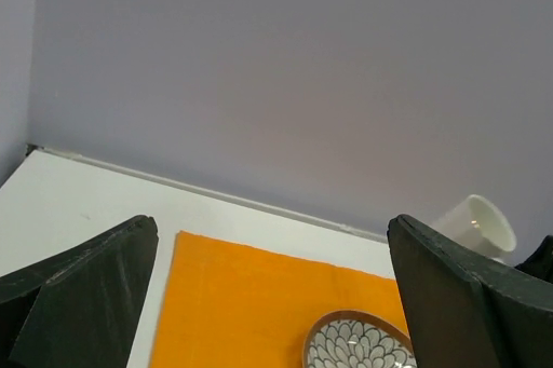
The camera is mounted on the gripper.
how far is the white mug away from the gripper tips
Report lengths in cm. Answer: 40.6 cm
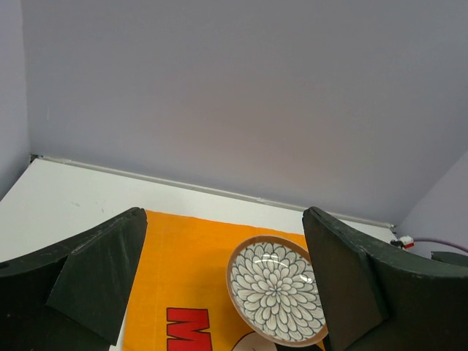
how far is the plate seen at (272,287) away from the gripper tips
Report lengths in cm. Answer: 42.7 cm
